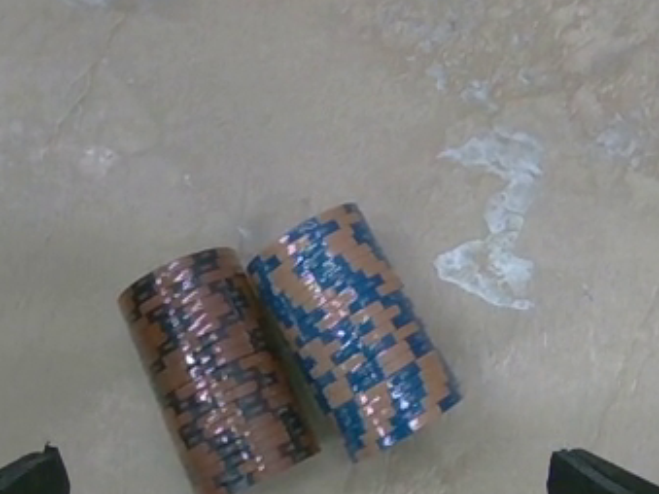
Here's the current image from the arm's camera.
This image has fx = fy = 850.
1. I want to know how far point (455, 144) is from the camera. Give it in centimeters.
Depth: 28.3 cm.
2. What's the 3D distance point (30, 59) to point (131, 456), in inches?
Best guess: 5.7 in.
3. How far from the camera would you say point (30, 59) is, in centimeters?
Approximately 30.1 cm.
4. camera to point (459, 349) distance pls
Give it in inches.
Its depth is about 10.7 in.
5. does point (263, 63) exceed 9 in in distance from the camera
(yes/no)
Yes
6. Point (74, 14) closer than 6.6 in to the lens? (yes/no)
No
